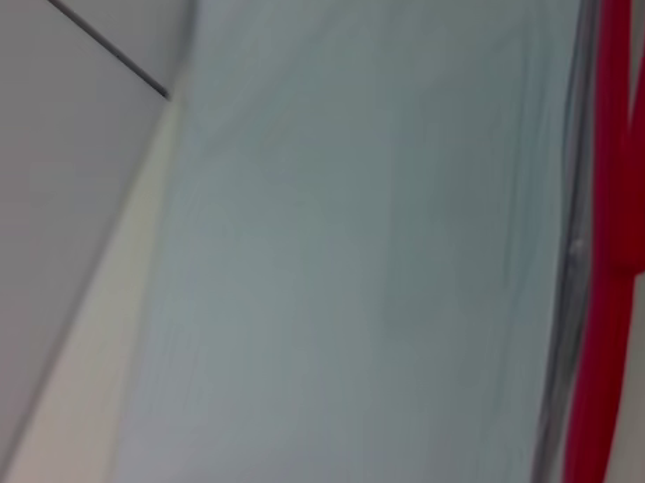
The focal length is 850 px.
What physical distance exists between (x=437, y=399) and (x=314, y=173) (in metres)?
0.102

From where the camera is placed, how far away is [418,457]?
9.80 inches

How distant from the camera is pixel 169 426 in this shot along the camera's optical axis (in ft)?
0.990

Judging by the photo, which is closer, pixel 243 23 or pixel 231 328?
pixel 231 328

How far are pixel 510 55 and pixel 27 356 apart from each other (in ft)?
0.708

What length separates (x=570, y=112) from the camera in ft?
0.883

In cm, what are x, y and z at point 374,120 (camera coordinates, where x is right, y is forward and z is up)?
(1.9, 31.1, 4.4)

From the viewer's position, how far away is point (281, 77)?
13.62 inches

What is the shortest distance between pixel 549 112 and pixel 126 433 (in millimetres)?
186

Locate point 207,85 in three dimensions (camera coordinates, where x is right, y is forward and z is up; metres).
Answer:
(-0.050, 0.368, 0.068)

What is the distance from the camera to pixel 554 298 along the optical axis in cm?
24.7

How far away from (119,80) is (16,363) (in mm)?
124

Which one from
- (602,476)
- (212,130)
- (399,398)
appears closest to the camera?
(602,476)

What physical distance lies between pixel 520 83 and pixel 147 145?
0.168 m

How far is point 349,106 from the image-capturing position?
320mm

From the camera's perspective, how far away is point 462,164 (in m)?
0.283

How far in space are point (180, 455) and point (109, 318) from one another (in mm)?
74

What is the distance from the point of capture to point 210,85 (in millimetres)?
367

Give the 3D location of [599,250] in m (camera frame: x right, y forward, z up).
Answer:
(0.078, 0.245, -0.002)

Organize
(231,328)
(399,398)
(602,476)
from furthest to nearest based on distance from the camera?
(231,328) > (399,398) > (602,476)

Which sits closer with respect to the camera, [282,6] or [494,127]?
[494,127]

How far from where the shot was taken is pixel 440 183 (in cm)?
28.4

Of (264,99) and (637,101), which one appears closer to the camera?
(637,101)
